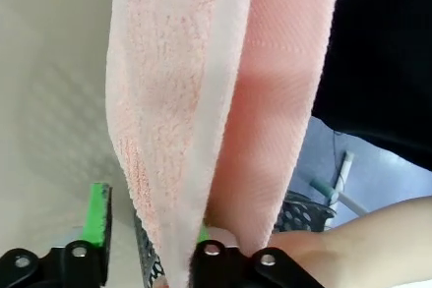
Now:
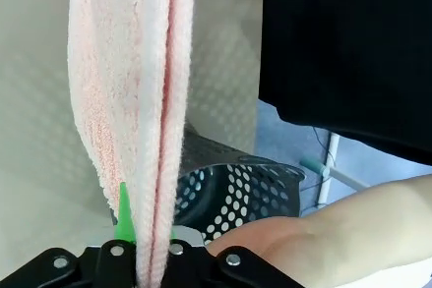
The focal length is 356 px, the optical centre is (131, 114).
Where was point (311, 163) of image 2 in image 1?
[322, 186]
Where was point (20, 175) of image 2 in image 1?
[47, 176]
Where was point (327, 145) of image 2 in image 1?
[339, 169]
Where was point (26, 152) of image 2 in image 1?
[56, 154]
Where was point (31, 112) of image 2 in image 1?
[67, 114]
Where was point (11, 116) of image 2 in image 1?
[46, 116]
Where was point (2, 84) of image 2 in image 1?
[41, 82]
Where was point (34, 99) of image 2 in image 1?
[72, 102]
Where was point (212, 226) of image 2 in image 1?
hidden
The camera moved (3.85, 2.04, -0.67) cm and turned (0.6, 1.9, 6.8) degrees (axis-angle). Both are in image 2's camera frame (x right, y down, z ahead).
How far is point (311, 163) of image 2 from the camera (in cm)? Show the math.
Match in image 1: (322, 186)
Lens distortion: too large to triangulate
Depth: about 180.0 cm
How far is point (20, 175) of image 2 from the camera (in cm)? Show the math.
Match in image 1: (47, 176)
Lens distortion: too large to triangulate
Depth: about 51.8 cm
